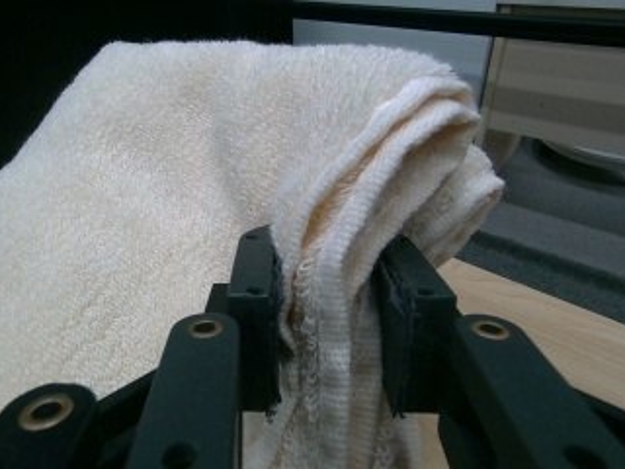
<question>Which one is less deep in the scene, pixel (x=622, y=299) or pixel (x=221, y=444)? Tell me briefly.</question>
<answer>That's pixel (x=221, y=444).</answer>
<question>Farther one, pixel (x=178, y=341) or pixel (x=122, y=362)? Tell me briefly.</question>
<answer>I'd go with pixel (x=122, y=362).</answer>
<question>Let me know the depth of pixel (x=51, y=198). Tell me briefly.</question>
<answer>About 4.6 inches from the camera.</answer>
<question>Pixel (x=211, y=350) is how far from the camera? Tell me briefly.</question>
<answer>The depth is 2.5 inches.</answer>
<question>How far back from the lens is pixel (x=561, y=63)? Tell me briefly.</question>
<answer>Pixel (x=561, y=63) sits about 45.0 inches away.</answer>
